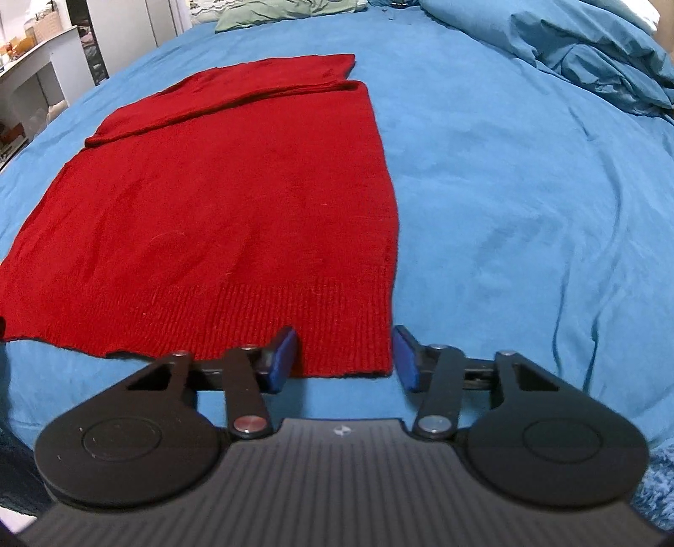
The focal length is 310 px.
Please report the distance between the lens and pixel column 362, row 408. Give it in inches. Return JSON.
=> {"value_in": 5.6}
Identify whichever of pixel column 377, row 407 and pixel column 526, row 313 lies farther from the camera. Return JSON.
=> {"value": "pixel column 526, row 313"}
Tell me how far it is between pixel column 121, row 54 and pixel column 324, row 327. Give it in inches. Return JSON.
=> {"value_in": 79.0}
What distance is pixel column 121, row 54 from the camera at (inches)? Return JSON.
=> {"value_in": 42.6}
